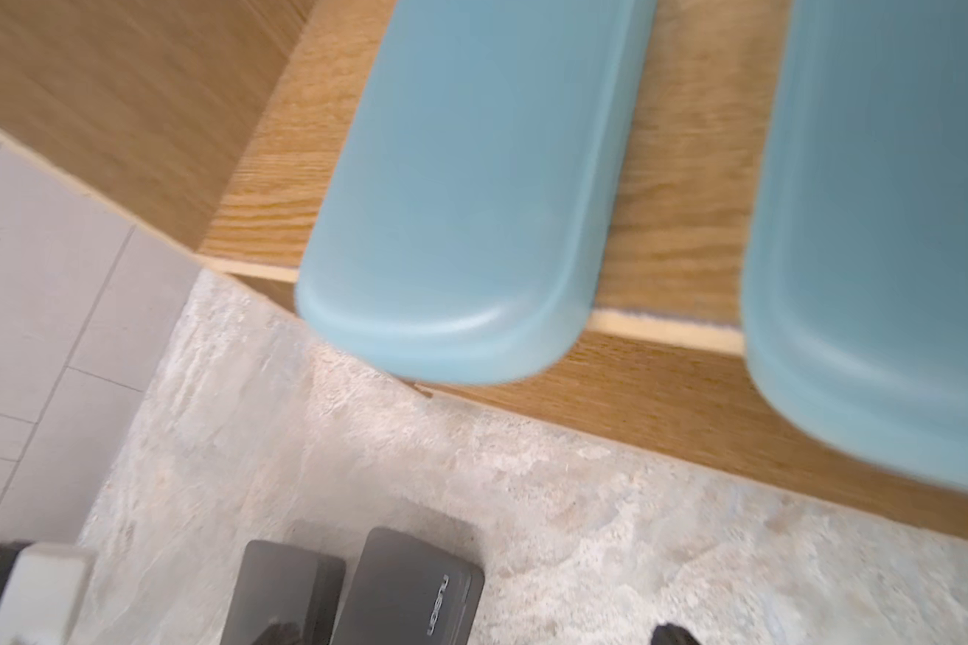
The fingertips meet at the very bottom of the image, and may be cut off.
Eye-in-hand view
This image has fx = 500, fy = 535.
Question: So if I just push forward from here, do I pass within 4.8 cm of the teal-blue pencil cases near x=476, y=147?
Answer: No.

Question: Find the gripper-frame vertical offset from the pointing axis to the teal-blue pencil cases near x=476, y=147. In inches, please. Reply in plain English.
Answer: For the arm to point straight at the teal-blue pencil cases near x=476, y=147, its up/down shift in the end effector's frame is 3.0 in up.

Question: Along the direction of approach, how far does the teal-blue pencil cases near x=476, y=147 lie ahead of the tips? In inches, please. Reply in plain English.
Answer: Only counting the approach direction, the teal-blue pencil cases near x=476, y=147 is forward of the fingertip plane by 2.3 in.

